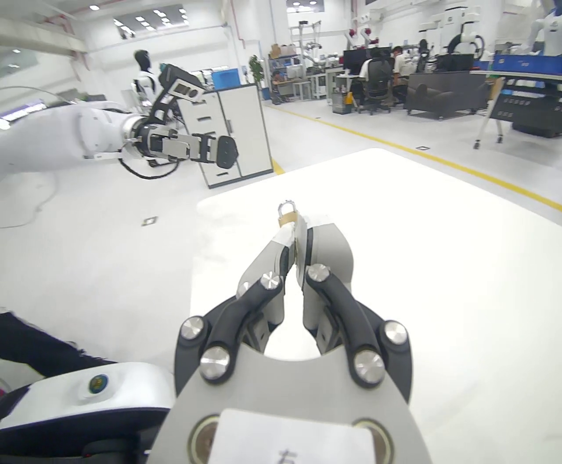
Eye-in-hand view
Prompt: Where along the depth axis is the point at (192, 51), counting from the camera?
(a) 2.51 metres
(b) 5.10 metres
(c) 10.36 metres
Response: (b)

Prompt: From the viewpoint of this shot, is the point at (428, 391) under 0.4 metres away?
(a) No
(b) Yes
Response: (b)

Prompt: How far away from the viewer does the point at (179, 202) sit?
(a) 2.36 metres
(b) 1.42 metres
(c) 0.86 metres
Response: (a)

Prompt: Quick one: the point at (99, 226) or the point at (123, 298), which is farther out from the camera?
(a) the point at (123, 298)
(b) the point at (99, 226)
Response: (b)

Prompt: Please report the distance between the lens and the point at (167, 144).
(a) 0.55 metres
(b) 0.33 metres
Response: (b)

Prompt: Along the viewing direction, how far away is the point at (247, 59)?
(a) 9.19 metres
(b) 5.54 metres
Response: (b)

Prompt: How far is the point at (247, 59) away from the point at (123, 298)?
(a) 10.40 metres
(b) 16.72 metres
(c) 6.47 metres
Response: (c)

